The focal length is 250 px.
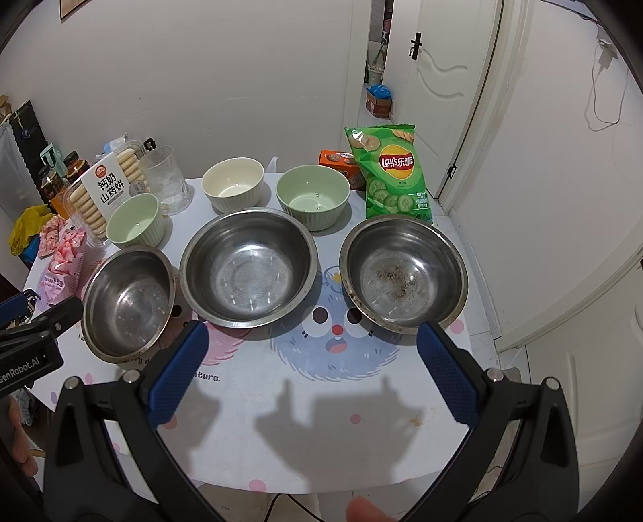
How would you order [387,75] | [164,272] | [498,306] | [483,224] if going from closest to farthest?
[164,272], [498,306], [483,224], [387,75]

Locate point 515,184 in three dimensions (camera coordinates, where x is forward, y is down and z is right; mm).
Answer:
(812, -314, 940)

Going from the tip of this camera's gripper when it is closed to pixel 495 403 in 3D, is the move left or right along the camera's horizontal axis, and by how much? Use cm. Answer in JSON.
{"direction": "right", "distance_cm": 5.6}

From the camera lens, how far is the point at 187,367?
83mm

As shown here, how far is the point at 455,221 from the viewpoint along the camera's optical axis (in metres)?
1.346

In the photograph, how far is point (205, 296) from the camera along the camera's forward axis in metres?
0.306

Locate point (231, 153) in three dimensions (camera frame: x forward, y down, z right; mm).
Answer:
(1044, -460, -371)

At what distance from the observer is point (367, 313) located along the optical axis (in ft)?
0.875

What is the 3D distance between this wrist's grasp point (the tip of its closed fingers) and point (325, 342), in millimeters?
186

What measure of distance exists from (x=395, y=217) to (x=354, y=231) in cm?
7.1

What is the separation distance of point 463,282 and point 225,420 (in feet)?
1.161

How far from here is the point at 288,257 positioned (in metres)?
0.360

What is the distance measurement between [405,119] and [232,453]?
2.031m

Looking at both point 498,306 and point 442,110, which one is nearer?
point 498,306

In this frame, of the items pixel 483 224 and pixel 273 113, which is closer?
pixel 273 113

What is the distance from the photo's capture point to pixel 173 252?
0.372 meters

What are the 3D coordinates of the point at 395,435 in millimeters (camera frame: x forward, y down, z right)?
(225, 221, 102)

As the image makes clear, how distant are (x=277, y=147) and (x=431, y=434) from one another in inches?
44.04

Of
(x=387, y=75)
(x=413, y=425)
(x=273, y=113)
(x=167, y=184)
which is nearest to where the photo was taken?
(x=413, y=425)

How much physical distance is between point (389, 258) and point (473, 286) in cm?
108.6

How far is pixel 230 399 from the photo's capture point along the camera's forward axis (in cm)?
25.0

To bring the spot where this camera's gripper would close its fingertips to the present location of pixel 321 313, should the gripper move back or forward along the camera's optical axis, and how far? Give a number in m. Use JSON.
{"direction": "forward", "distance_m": 0.191}

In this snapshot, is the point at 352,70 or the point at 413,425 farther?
the point at 352,70

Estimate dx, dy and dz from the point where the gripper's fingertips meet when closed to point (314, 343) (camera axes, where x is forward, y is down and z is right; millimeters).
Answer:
(168, 78, 3)

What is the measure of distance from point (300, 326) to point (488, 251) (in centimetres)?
122.1

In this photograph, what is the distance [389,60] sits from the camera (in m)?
1.751

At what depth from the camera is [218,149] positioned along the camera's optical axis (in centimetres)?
101.5
